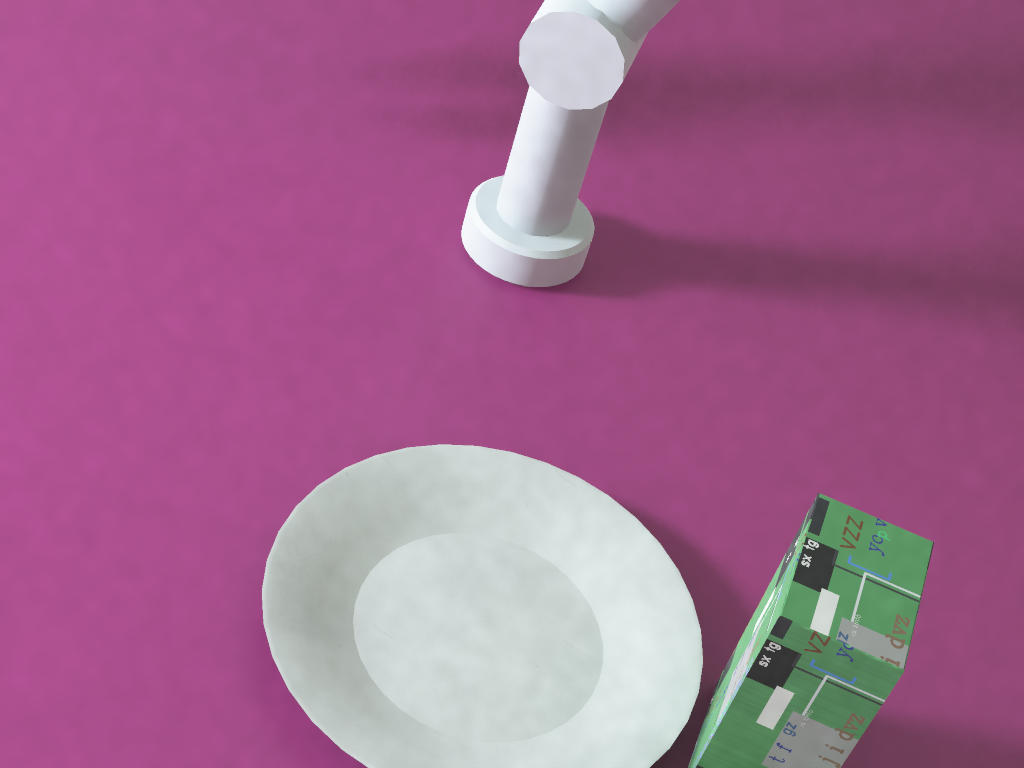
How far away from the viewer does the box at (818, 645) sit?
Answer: ~0.811m
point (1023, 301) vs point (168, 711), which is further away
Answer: point (1023, 301)
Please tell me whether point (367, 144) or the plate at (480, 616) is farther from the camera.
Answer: point (367, 144)
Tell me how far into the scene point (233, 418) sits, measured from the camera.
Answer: ~1.058m
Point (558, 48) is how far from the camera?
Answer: ~1.082m
